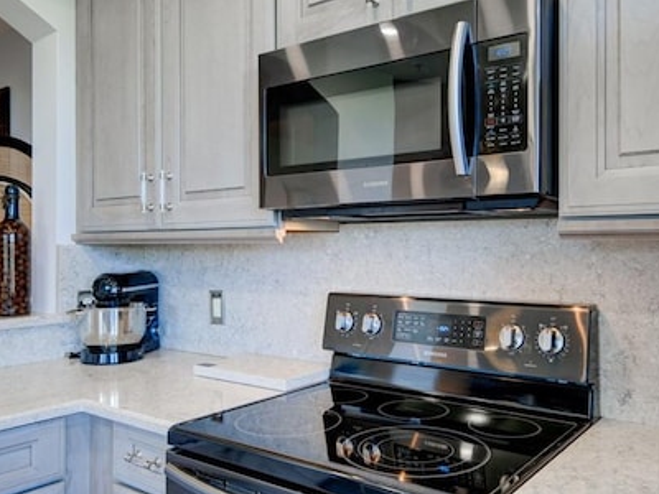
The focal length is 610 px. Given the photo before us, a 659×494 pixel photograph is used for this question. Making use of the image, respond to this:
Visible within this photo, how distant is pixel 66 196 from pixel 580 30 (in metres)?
1.86

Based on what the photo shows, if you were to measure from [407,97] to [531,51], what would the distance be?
11.2 inches

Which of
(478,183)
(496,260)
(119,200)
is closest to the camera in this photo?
(478,183)

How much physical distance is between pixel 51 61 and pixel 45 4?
20 cm

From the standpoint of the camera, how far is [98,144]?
2.14m

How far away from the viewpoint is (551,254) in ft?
4.69

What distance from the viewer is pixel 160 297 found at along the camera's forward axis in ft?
7.73

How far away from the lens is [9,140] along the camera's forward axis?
297 cm

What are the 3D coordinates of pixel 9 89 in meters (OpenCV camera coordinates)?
(-1.71, -0.84, 3.34)

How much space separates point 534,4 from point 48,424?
1.51 m

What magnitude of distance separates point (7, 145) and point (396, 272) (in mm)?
2226

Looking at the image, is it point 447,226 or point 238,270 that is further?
point 238,270

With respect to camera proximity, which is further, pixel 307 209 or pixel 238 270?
pixel 238 270

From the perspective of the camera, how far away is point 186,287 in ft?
7.44

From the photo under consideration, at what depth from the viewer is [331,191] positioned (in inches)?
56.5

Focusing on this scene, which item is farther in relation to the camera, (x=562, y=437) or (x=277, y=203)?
(x=277, y=203)

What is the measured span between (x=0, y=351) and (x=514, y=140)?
5.98 ft

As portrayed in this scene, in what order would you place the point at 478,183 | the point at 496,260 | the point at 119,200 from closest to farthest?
the point at 478,183
the point at 496,260
the point at 119,200

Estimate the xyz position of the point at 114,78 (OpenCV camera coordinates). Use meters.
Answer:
(-0.72, -0.57, 2.08)

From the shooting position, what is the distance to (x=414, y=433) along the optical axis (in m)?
1.26

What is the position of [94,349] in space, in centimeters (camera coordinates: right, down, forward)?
(-78, 34, 209)

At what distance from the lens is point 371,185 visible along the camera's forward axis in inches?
53.4

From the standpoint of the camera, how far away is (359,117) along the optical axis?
1398 mm
